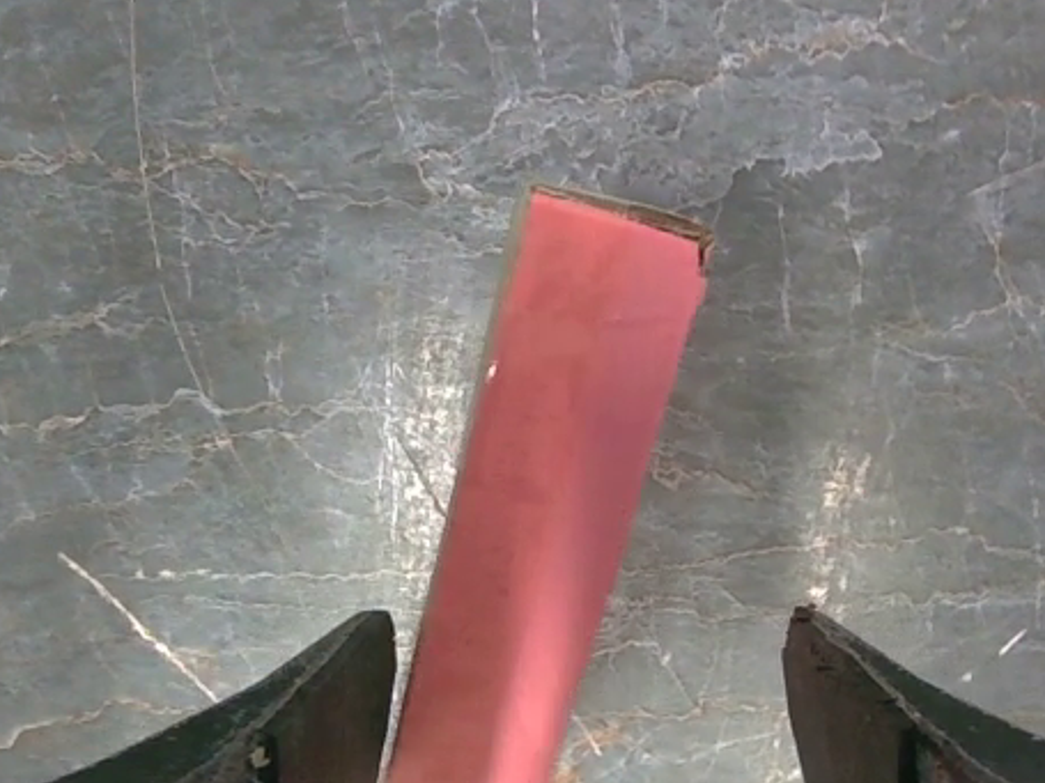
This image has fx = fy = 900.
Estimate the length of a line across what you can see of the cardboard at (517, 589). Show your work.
Actual size: about 2.5 cm
Edges: (435, 570), (602, 610)
Apparent size = sqrt((602 - 435)^2 + (610 - 570)^2) = 172 px
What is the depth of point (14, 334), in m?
0.21
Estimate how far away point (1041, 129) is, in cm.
18.1
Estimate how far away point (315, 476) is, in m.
0.21
